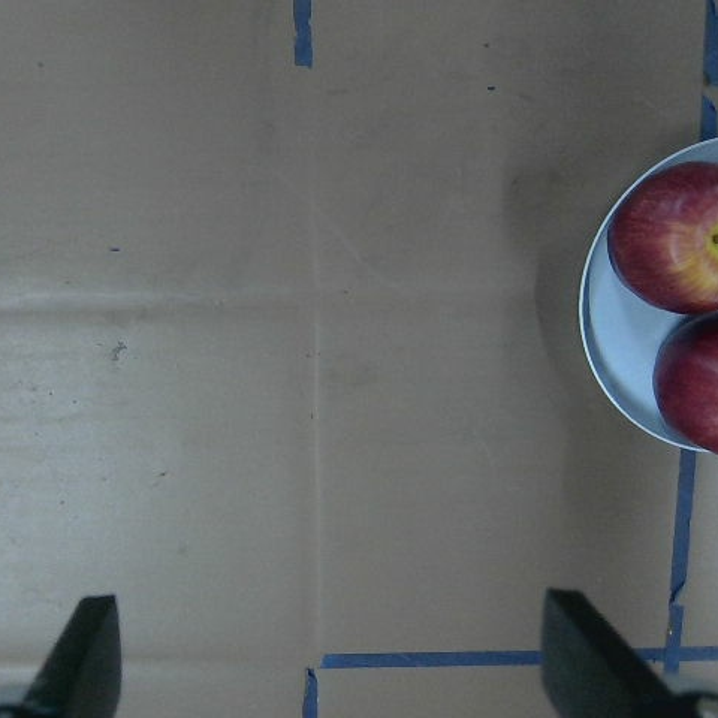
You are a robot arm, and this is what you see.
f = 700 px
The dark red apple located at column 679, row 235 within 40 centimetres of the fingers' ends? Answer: yes
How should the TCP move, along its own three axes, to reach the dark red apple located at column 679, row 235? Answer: right: 18.5 centimetres, up: 10.0 centimetres, forward: 19.3 centimetres
